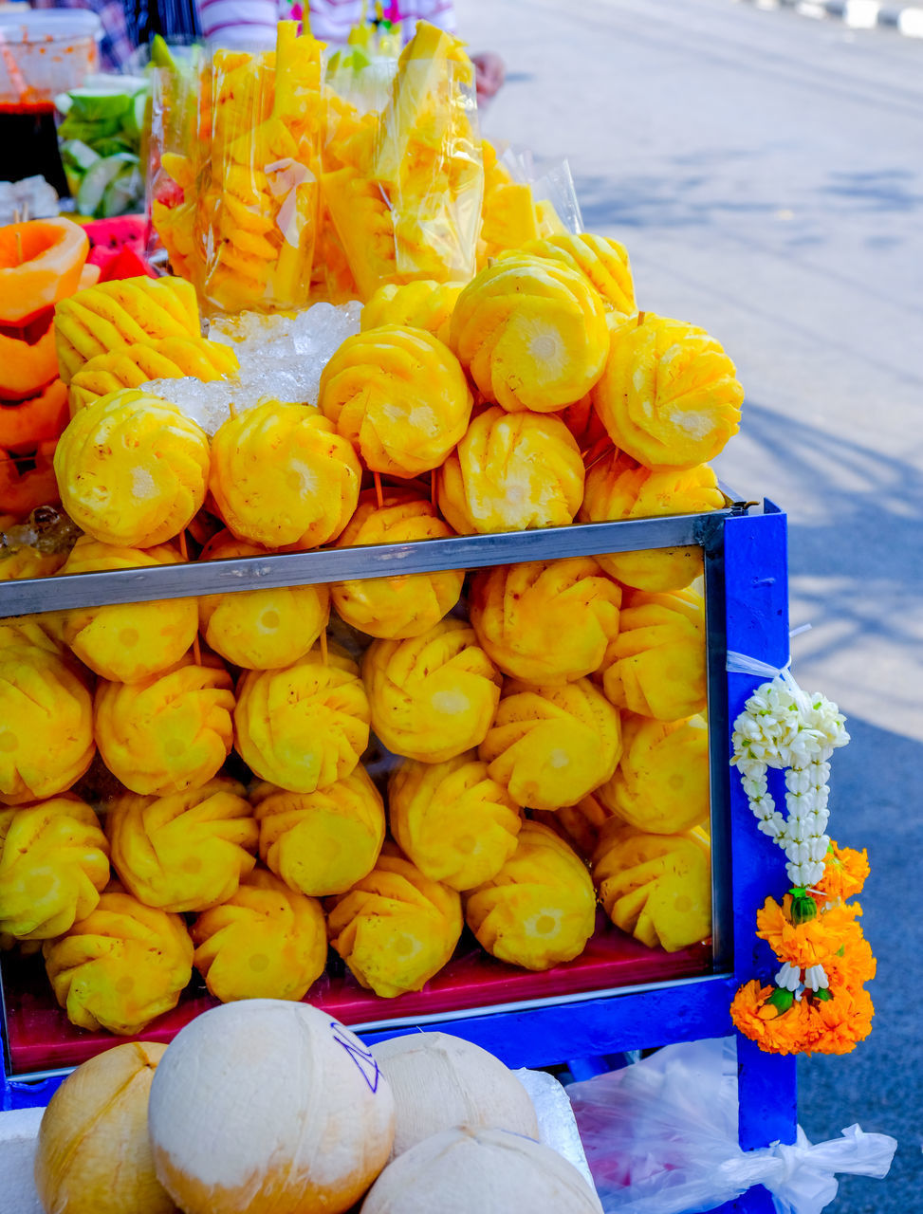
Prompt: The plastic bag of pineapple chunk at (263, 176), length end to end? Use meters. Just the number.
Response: 0.24

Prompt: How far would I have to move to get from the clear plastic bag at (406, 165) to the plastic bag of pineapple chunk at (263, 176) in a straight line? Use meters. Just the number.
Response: 0.13

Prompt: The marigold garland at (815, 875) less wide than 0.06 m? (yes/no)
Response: No

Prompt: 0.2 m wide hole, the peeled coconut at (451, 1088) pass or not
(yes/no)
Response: Yes

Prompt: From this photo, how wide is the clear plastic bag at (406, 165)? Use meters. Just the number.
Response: 0.13

